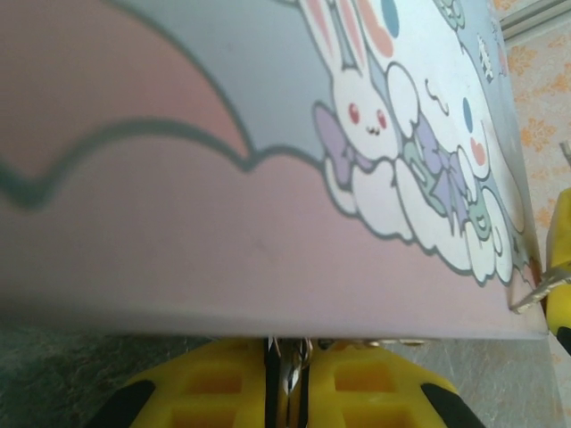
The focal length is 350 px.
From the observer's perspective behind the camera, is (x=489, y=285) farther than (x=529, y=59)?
No

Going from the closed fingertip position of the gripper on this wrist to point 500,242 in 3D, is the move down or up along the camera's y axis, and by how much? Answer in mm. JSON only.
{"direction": "up", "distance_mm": 29}

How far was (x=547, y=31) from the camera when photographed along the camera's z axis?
58.7 cm

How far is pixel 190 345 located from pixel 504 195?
0.090 meters

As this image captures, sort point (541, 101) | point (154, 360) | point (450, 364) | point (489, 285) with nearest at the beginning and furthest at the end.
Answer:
point (489, 285)
point (154, 360)
point (450, 364)
point (541, 101)

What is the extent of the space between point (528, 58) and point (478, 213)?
71.7 centimetres

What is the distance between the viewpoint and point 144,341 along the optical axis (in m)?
0.090

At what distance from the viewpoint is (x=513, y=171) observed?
0.314 feet

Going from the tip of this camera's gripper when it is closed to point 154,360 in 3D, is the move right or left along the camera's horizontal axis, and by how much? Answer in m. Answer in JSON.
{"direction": "left", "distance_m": 0.034}

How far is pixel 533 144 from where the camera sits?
580 mm

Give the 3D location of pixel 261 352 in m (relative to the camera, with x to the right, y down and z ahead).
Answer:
(-0.004, 0.029, 0.074)

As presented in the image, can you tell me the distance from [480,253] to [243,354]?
0.051 metres

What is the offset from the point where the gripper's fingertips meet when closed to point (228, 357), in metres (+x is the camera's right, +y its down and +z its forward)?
(-0.012, -0.005, -0.020)

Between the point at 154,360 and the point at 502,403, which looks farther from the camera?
the point at 502,403

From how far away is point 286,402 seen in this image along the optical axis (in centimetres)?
6.3

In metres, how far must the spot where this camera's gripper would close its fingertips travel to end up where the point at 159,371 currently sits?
0.036

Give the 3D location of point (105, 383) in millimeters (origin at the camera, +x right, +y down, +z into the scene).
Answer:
(-41, 40, 81)

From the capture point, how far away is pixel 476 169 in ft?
0.228

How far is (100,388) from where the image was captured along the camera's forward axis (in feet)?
0.264

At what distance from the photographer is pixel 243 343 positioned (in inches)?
3.08

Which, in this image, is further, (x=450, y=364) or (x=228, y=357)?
(x=450, y=364)

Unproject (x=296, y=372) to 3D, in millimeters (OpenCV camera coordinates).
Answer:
(3, 30, 65)

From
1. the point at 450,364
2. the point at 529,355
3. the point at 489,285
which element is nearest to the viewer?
the point at 489,285

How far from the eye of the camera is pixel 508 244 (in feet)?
0.254

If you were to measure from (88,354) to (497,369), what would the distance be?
1.076ft
